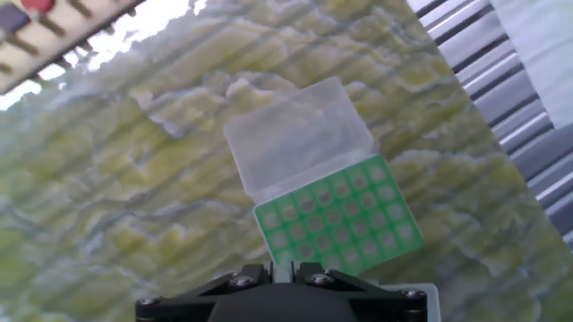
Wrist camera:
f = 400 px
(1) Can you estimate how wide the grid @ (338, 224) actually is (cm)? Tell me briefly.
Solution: Measured across, the grid @ (338, 224) comes to 8.6cm.
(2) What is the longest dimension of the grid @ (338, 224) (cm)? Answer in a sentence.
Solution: In the real world, the longest dimension of the grid @ (338, 224) is about 12.2cm.
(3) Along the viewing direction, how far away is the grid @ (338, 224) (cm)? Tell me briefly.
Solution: The depth at the grid @ (338, 224) is 34.6cm.
